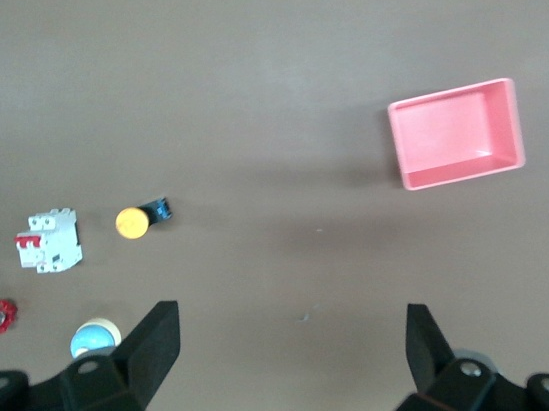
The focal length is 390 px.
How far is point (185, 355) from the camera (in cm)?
58.2
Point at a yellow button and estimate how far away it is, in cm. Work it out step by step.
Location: (132, 221)
Edges: (115, 223), (148, 223)
Span in the image = 148 − 115 = 33 px
True span ≈ 4.0 cm
Distance = focal length × true span / span in the image = 390 × 4.0 / 33 = 47.3 cm
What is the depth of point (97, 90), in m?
0.530
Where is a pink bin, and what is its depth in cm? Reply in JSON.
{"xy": [454, 135], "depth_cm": 52.7}
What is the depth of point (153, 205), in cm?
51.5
